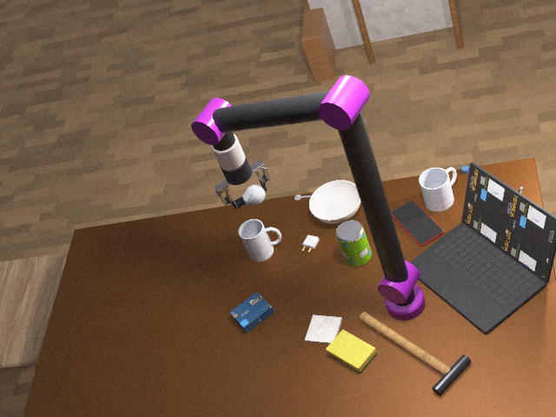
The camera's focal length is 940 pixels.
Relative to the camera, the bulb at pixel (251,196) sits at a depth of 2.34 m.
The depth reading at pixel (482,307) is 2.27 m.
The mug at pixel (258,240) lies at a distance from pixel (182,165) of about 1.51 m.
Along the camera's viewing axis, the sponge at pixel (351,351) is 2.28 m out.
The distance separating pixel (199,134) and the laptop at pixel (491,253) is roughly 0.80 m.
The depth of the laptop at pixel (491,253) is 2.37 m.
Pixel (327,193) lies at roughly 2.67 m from the camera.
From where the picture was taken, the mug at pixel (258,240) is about 2.54 m away.
